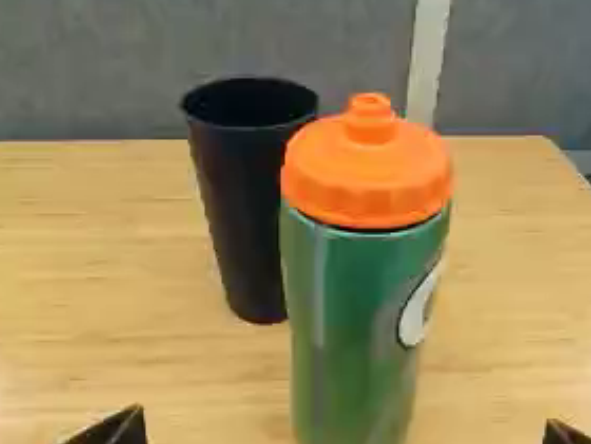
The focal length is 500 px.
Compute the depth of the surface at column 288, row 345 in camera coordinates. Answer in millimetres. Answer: Around 376 mm.
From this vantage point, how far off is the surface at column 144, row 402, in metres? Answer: I'd say 0.34 m.
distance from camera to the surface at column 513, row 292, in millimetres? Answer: It's roughly 420 mm from the lens.
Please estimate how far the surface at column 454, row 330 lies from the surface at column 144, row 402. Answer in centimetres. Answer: My estimate is 24 cm.
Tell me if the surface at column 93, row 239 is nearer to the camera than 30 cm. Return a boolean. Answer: false
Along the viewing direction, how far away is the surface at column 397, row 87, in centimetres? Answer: I'd say 69 cm.
